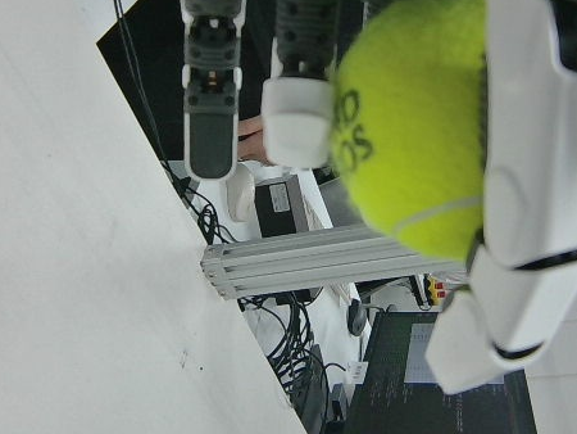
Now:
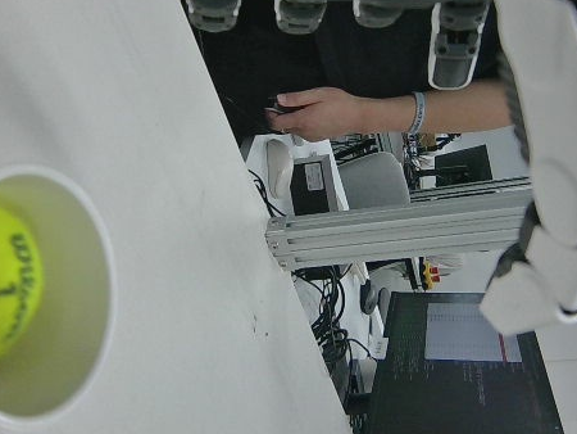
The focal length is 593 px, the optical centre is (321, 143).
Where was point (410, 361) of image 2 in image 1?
[389, 385]
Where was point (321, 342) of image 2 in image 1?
[289, 369]
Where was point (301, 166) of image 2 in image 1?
[266, 187]
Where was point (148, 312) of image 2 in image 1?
[30, 356]
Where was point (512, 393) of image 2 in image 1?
[491, 418]
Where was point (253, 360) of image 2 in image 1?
[181, 397]
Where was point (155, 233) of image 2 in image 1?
[43, 270]
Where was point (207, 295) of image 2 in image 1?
[116, 332]
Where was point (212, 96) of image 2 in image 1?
[130, 123]
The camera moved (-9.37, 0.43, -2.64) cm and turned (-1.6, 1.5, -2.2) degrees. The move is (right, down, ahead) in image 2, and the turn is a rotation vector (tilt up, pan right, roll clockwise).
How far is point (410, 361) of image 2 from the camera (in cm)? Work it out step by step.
Match in image 1: (389, 385)
Lens distortion: small
With the camera's turn undone = (389, 385) rotated by (1.6, -1.5, 2.2) degrees = (364, 367)
Shift in x = 364 - 410 = -46 px
Pixels from centre = 364 - 321 = 43 px
Depth = (focal length * move right - pixels from centre * move ahead) / shift = (593 * (-9.37) - 43 * (-2.64)) / (-46) = (-5556.41 - (-113.52)) / (-46) = -5442.89 / (-46) = 118.3 cm
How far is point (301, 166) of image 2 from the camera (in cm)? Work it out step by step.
Match in image 1: (266, 187)
Lens distortion: small
With the camera's turn undone = (266, 187) rotated by (1.6, -1.5, 2.2) degrees = (249, 168)
Shift in x = 249 - 301 = -52 px
Pixels from centre = 249 - 321 = -72 px
Depth = (focal length * move right - pixels from centre * move ahead) / shift = (593 * (-9.37) - (-72) * (-2.64)) / (-52) = (-5556.41 - 190.08) / (-52) = -5746.49 / (-52) = 110.5 cm
